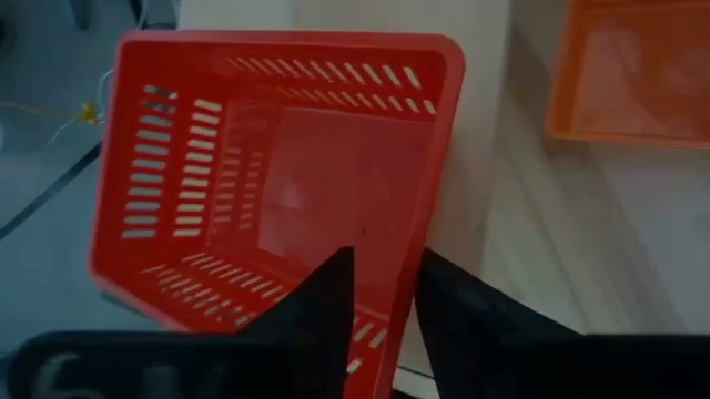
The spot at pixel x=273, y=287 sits 176 mm from the camera.
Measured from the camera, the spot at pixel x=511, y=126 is 266 mm away.
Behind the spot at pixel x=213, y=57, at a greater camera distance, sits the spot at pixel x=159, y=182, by 29 mm.
